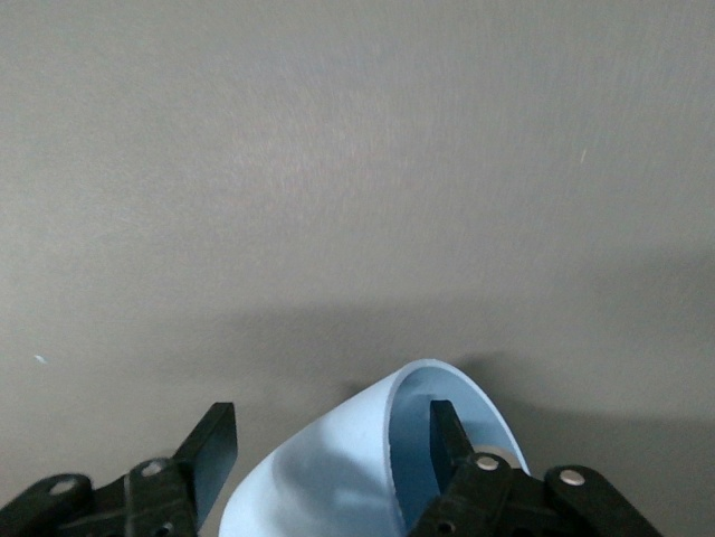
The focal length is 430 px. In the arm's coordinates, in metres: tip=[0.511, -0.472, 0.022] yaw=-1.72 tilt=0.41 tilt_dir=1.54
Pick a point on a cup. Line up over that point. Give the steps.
Cup: pixel (336, 471)
Going straight down, the gripper lands at: (333, 437)
Offset right in the image ≈ 0.022 m
Offset up in the image ≈ 0.014 m, after correcting for the viewing angle (in raw pixels, the point is below the landing spot)
Image right, in the arm's axes = (cos(yaw), sin(yaw)) = (cos(-1.72), sin(-1.72)) = (-0.149, -0.989)
Image up, in the arm's axes = (-sin(yaw), cos(yaw)) = (0.989, -0.149)
Move = offset right · image right + offset up · image up = 0.022 · (-0.149, -0.989) + 0.014 · (0.989, -0.149) = (0.011, -0.024) m
Goal = tip + move = (0.511, -0.472) + (0.011, -0.024) = (0.522, -0.496) m
Distance to move = √(0.011² + (-0.024)²) = 0.026 m
Lined up already (within 0.02 m)? 0.026 ≥ 0.02, so no
